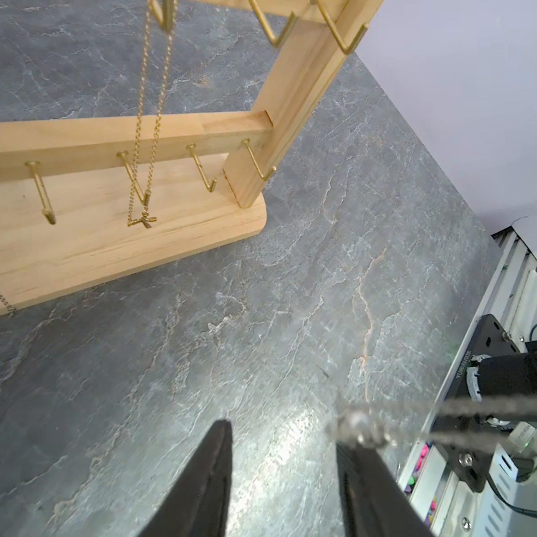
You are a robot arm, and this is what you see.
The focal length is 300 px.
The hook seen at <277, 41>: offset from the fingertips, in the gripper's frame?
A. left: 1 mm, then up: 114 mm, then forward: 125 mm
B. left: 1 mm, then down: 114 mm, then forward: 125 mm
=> A
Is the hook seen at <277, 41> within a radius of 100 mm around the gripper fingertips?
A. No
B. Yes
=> A
